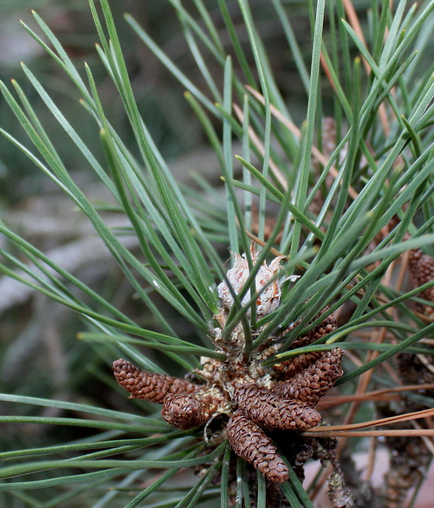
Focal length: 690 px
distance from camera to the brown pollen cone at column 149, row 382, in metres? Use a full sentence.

From where the picture was taken, the brown pollen cone at column 149, row 382 is about 0.164m away.

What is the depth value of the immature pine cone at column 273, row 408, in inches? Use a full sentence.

The range from the camera to the immature pine cone at column 273, row 408 is 5.9in.

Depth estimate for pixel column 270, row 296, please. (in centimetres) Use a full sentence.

Along the camera's viewing axis, pixel column 270, row 296 is 16.3cm out.

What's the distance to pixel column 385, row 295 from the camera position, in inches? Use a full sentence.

From where the picture was taken, pixel column 385, row 295 is about 7.1in away.

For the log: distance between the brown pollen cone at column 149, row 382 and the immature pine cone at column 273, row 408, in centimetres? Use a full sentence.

The 3D distance between the brown pollen cone at column 149, row 382 and the immature pine cone at column 273, row 408 comes to 3.1cm.

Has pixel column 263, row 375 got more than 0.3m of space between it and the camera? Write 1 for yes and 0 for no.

0

